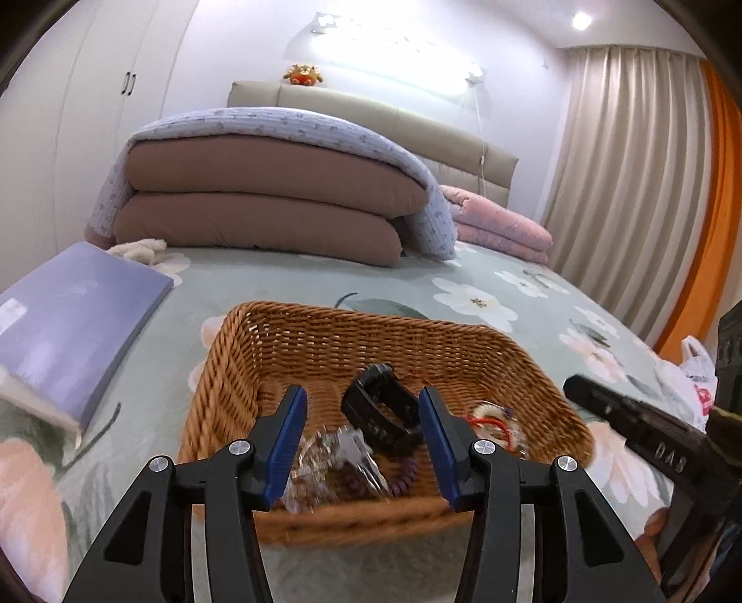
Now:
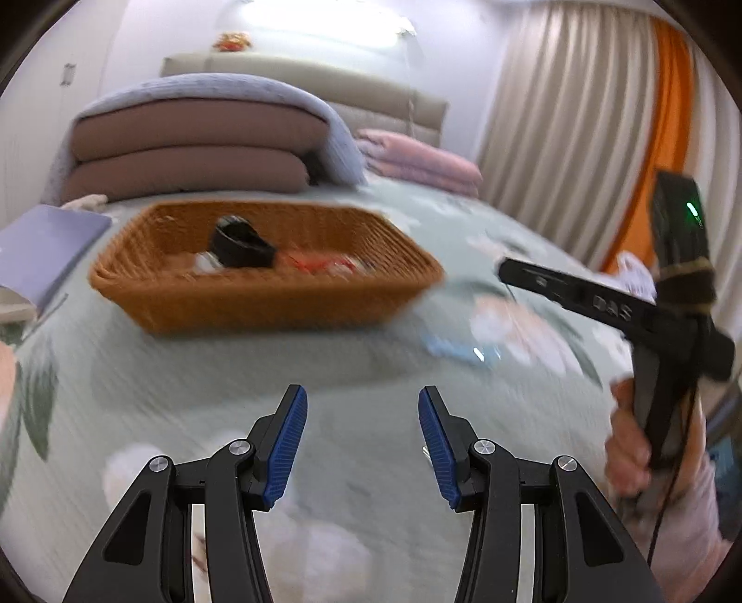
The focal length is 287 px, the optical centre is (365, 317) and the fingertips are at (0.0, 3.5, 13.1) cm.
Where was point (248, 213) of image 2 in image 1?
[368, 329]
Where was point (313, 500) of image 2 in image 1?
out of view
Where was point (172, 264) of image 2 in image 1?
[273, 397]
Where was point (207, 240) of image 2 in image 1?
[313, 364]
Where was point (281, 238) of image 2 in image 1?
[407, 365]
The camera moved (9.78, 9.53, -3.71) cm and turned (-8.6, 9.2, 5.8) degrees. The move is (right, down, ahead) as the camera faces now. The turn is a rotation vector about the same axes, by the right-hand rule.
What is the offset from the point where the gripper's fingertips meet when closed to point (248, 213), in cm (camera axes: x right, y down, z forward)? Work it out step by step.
Same point in image 1: (368, 329)
Lens distortion: too large to triangulate
Depth by eye ≈ 29.2 cm
Right of the camera ≈ -13.3 cm
Down from the camera ≈ -11.8 cm
Offset = (right, down, depth) - fingertips = (-13.3, -11.8, 29.2) - (0.0, 3.5, 13.1) = (-13.3, -15.3, 16.1) cm
If I closed now, would that point be between the fingertips? no
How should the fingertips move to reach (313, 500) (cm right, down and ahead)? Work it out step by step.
Same point in image 1: out of view, so can't triangulate
Depth by eye ≈ 12.6 cm
Right of the camera ≈ -2.7 cm
Down from the camera ≈ 9.6 cm
Offset = (right, down, depth) - fingertips = (-2.7, 9.6, 12.6) - (0.0, 3.5, 13.1) = (-2.7, 6.1, -0.5) cm
If I closed now, would that point be between the fingertips? no
